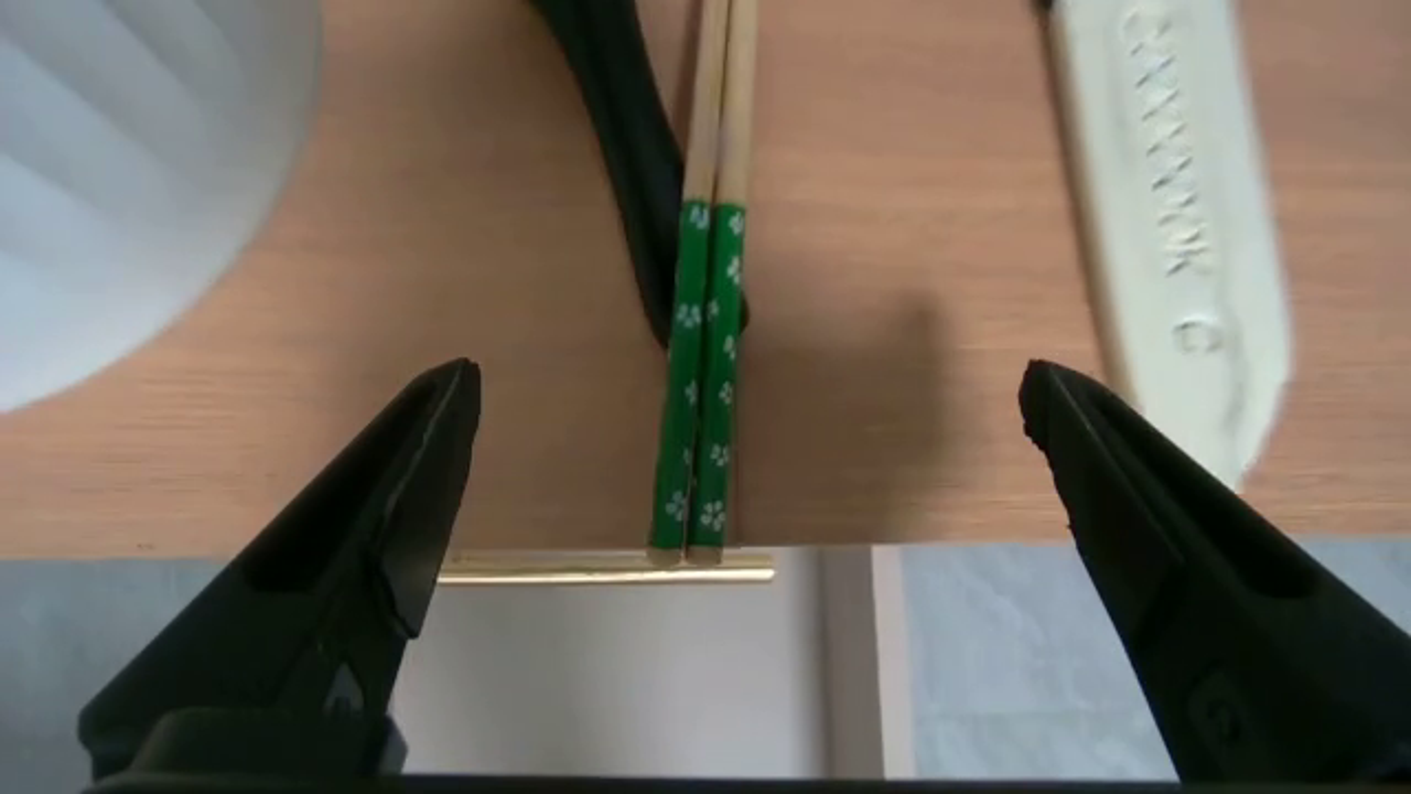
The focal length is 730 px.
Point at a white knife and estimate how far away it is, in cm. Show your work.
Pixel: (1167, 221)
Edges: (1086, 256), (1273, 223)
Size in the image = √((1273 − 1086)² + (256 − 223)²) = 190 px
True size ≈ 5.1 cm
Distance from the camera = focal length × true size / size in the image = 730 × 5.1 / 190 = 19.6 cm
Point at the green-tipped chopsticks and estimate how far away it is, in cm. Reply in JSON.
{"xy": [711, 331], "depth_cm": 15.7}
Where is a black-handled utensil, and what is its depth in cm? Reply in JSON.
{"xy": [629, 179], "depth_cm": 16.8}
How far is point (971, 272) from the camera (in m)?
0.19
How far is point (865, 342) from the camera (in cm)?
17.9
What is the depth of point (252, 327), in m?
0.16
